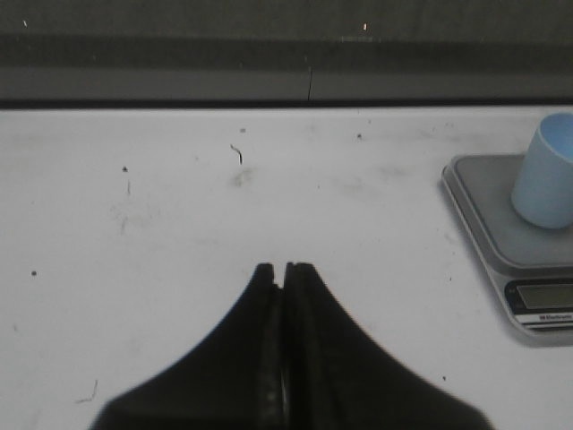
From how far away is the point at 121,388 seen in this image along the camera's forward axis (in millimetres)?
321

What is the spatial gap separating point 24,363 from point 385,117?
471mm

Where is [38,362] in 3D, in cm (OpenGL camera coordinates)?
(-18.6, -12.4, -32.9)

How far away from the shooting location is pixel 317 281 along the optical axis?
4.18 inches

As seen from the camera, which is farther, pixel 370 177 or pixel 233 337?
pixel 370 177

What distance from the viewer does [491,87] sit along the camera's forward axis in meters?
0.59

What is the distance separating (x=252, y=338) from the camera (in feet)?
0.26

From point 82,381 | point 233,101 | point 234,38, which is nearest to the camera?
point 82,381

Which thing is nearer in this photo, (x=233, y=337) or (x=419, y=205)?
(x=233, y=337)

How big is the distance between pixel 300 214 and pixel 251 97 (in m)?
0.20

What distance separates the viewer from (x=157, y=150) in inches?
20.04

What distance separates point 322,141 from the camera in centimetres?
54.0

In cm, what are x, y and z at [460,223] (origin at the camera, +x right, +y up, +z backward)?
(18.0, -2.9, -45.8)

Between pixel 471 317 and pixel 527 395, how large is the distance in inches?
2.72

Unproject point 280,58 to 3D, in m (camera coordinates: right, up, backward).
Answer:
(-0.008, 0.164, -0.530)

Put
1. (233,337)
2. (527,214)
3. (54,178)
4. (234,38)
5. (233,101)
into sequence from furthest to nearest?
(233,101) > (234,38) > (54,178) > (527,214) > (233,337)

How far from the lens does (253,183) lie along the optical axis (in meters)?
0.48

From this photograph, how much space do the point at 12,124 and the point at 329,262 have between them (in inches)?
16.01

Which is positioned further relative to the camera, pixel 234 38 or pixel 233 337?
pixel 234 38

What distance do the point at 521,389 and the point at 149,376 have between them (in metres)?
0.28

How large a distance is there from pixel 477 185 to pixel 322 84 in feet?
0.76

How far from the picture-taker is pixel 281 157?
1.690ft

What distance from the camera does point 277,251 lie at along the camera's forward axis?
0.42m
